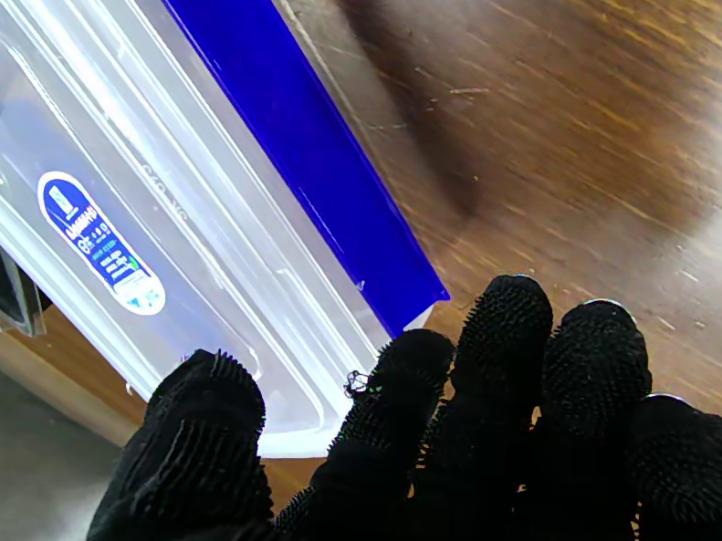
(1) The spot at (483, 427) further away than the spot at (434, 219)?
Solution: No
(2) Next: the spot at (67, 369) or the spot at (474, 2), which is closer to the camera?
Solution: the spot at (474, 2)
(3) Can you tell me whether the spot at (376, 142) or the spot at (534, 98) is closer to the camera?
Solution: The nearer one is the spot at (534, 98).
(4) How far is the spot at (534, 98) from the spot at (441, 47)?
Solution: Best guess: 3.2 centimetres.
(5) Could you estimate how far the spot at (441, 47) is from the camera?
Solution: About 15.0 centimetres.
